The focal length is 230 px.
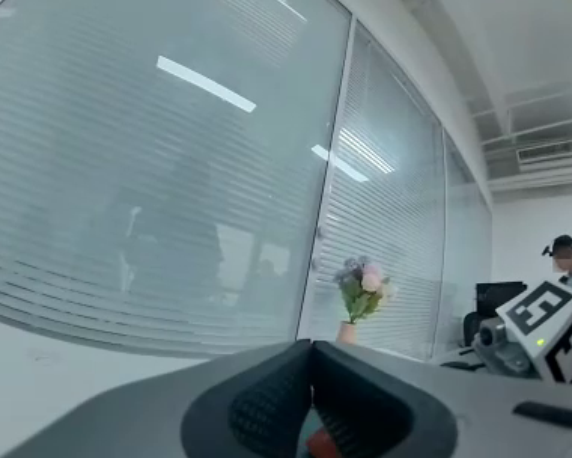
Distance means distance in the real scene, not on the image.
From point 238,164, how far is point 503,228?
3430mm

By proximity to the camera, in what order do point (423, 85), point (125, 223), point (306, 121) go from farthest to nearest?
point (423, 85) > point (306, 121) > point (125, 223)

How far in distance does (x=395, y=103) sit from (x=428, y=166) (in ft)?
1.457

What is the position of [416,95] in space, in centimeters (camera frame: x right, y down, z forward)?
(84.3, -89.3, 122.5)

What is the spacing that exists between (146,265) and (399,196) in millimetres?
1007

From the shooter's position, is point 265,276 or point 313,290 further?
point 313,290

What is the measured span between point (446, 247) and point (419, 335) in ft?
2.045

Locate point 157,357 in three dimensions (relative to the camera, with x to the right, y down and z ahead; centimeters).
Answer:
(-27.0, 26.3, 40.7)

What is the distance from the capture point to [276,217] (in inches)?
24.28

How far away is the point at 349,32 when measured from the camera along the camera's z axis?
87.7cm

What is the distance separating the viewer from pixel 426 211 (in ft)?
3.732

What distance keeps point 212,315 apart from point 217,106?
0.517m

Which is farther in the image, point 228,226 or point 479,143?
point 479,143

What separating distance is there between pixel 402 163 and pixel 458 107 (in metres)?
1.780

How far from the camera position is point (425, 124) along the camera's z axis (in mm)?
1250

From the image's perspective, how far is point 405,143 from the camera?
1.057 m

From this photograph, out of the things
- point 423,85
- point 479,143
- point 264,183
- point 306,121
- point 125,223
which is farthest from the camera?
point 479,143

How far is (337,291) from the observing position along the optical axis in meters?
0.711

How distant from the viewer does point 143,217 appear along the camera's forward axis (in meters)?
0.442

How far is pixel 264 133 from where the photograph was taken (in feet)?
2.000

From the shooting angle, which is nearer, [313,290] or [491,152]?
[313,290]

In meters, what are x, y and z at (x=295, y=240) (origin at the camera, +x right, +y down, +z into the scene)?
(0.027, 0.032, 0.644)

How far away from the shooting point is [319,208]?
69.5cm
